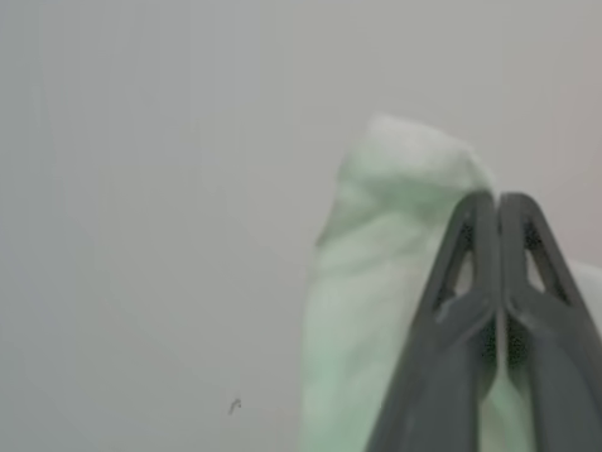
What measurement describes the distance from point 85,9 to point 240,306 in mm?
153

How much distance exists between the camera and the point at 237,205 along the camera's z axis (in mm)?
310

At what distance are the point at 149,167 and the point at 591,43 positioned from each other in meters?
0.210

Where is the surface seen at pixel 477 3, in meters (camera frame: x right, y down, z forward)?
(0.075, -0.099, 0.261)

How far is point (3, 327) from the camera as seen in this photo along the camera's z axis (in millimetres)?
349

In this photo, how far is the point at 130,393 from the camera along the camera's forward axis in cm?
34.0

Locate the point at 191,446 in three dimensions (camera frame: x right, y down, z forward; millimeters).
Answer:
(-48, 102, 339)

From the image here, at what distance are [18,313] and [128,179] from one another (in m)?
0.083

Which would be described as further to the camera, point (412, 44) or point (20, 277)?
point (20, 277)

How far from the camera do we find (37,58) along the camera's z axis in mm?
319

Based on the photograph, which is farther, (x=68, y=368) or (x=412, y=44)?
(x=68, y=368)

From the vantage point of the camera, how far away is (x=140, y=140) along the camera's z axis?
1.032 ft

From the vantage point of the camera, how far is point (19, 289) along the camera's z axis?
1.122 feet

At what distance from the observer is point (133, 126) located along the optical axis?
1.031 feet

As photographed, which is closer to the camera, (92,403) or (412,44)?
(412,44)

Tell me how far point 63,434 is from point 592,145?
0.934 feet

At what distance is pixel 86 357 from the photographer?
341 mm

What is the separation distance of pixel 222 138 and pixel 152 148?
32 millimetres

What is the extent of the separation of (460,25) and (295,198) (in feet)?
0.362

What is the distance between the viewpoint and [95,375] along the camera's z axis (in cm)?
34.2

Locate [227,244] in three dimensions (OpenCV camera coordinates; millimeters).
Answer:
(-32, 7, 314)
